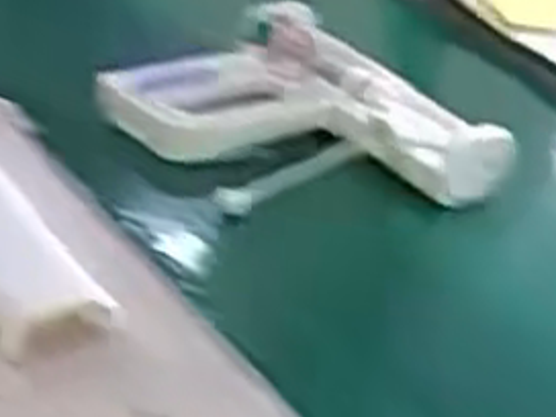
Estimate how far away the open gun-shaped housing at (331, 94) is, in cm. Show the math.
Edges: (97, 76), (514, 160)
Real size ≈ 27.7 cm
Size in pixels = sqrt((514 - 97)^2 + (160 - 76)^2) = 425 px
Focal length ≈ 1510 px
Distance = focal length * real size / size in pixels = 1510 * 27.7 / 425 = 98.4 cm
